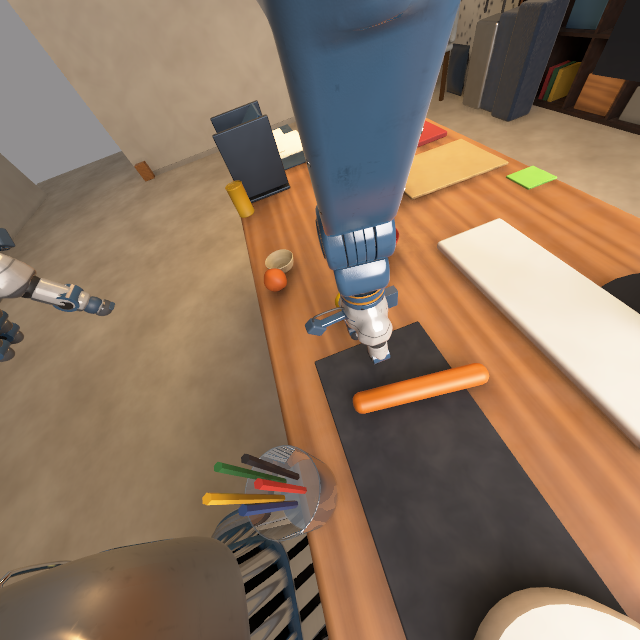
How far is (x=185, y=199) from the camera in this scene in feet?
9.463

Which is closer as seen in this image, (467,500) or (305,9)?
(305,9)

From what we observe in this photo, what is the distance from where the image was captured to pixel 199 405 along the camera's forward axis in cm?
134.5

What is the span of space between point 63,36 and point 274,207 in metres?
3.745

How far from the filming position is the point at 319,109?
0.324ft

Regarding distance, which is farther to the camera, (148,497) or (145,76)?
(145,76)

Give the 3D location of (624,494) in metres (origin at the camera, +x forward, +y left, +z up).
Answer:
(0.310, -0.370, -0.212)

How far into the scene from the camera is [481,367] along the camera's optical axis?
398 mm

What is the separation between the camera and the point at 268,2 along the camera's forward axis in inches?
2.81

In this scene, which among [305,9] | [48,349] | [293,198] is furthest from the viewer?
[48,349]

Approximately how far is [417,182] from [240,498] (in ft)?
2.816

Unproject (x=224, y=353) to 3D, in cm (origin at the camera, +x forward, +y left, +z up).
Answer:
(150.7, 56.5, -19.8)

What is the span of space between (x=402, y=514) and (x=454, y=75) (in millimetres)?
3991

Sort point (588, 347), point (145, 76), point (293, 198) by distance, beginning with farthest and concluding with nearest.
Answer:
point (145, 76) > point (293, 198) > point (588, 347)

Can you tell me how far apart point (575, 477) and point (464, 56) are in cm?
384.8

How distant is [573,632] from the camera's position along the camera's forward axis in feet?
0.772

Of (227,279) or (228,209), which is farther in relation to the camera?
(228,209)

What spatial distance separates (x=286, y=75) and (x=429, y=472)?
435 mm

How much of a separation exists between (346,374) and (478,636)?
1.072ft

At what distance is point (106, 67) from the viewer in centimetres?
272.9

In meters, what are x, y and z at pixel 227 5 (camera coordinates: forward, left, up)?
(2.660, 0.967, 3.287)

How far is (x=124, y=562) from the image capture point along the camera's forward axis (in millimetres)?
248

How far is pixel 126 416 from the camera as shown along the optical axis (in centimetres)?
140.6
